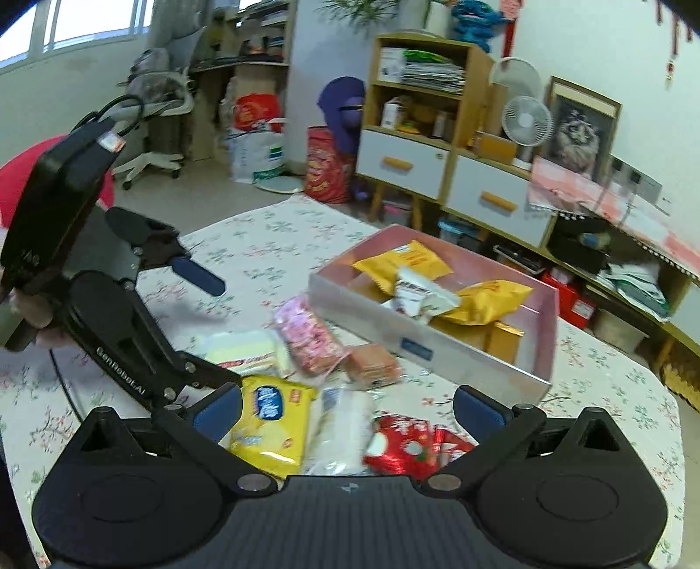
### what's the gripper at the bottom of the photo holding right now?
nothing that i can see

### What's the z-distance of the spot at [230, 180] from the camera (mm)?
1664

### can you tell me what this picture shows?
a black gripper points at a bunch of packaged snacks and an open pinkish box on a floral-covered table, with another gripper at the left and a cluttered room with shelves and a fan behind.

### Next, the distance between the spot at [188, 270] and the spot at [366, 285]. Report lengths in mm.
220

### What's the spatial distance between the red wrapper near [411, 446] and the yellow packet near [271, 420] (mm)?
97

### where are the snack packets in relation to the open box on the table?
some yellow packets and a silvery one are in the box, and the others are on the table next to it.

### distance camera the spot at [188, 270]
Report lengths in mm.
245

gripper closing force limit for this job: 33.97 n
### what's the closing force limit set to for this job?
the closing force limit is 33.97 n.

